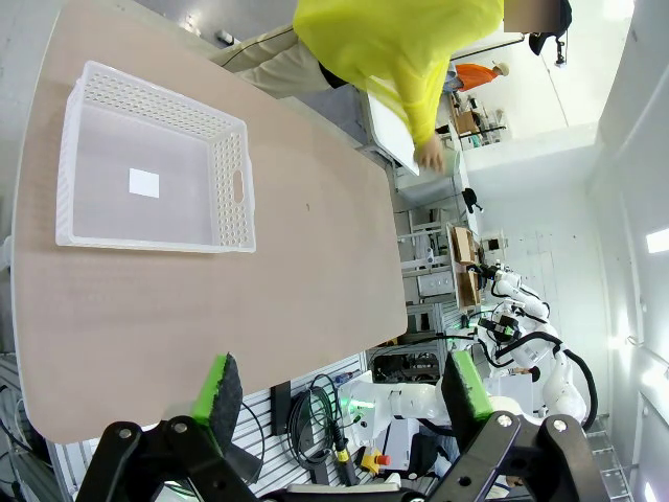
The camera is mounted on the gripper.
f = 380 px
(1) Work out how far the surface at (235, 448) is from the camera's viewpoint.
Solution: 69.6 cm.
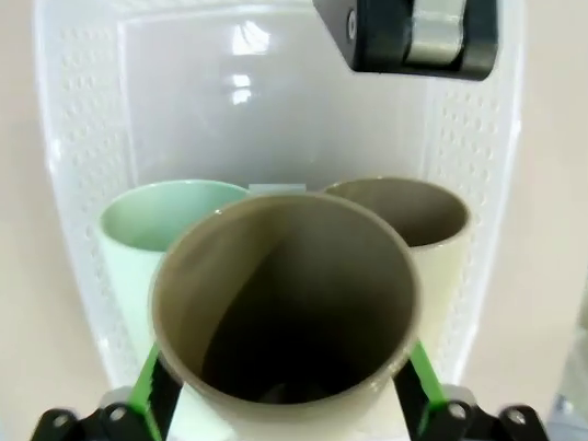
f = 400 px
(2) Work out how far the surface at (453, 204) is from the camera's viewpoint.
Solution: 19.2 cm.
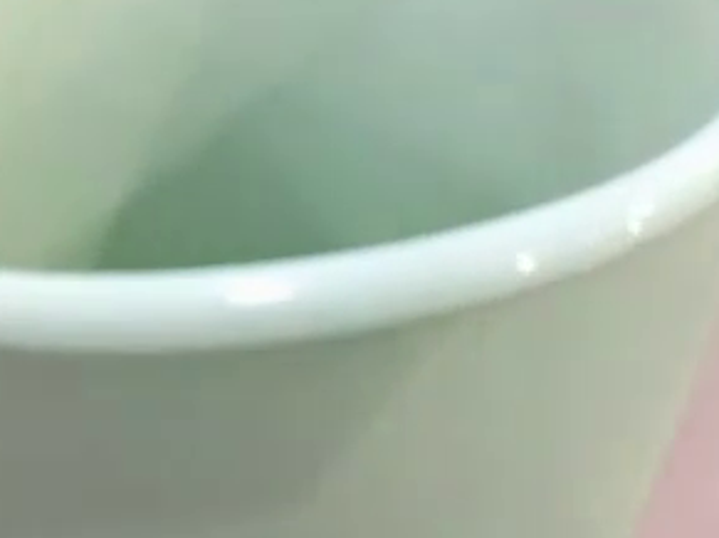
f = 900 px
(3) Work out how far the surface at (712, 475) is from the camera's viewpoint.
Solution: 34.1 cm.
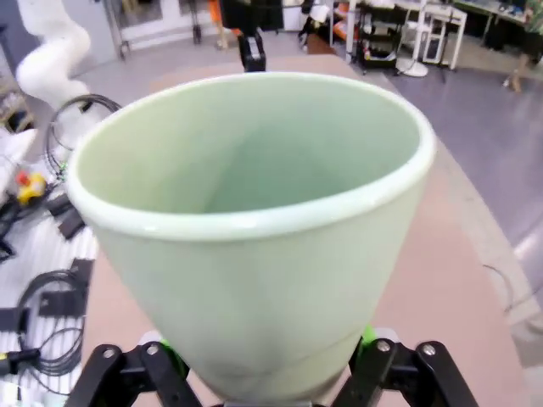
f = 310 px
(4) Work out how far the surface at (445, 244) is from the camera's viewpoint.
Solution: 41.9 cm.
